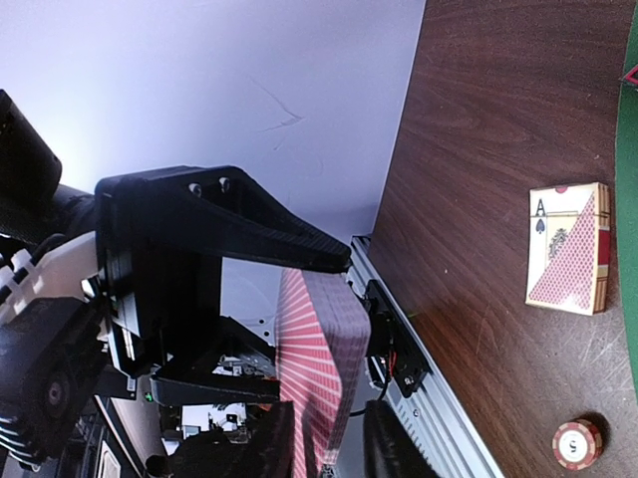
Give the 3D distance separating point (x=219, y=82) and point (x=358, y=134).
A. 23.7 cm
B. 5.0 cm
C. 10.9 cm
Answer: A. 23.7 cm
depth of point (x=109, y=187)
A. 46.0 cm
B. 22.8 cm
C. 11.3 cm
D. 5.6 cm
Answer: C. 11.3 cm
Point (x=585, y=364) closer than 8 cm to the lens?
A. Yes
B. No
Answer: B. No
